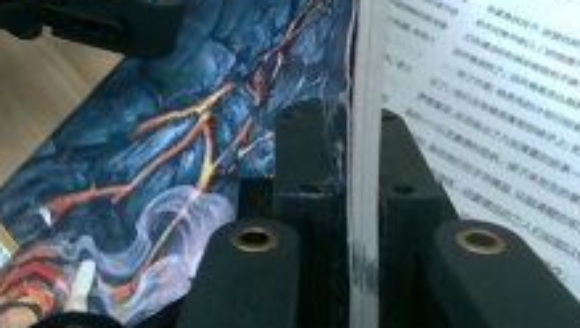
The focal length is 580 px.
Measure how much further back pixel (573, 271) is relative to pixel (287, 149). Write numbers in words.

Sixty millimetres

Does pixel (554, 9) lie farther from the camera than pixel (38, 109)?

No

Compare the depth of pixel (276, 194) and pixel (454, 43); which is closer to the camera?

Pixel (276, 194)

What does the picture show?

A black gripper is closed around a thin upright object, perhaps a book or some pages, with a colourful illustration on the left and a page of printed text on the right.

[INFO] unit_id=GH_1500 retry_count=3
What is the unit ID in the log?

GH_1500

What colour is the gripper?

The gripper is black.

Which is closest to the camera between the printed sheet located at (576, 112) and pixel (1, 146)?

The printed sheet located at (576, 112)

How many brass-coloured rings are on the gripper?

There are two brass-coloured rings.

